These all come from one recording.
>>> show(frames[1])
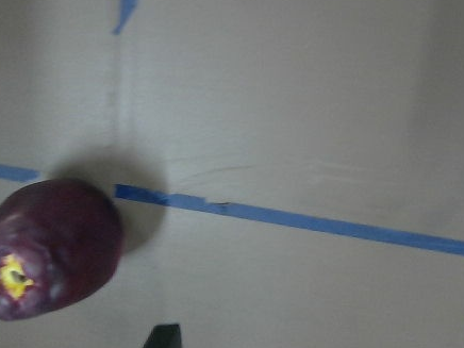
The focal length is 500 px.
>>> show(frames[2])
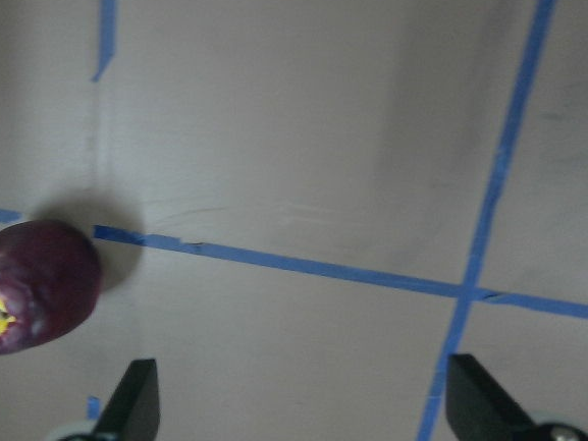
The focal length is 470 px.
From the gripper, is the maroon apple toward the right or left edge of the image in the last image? Left
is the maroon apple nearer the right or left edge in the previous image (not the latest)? Left
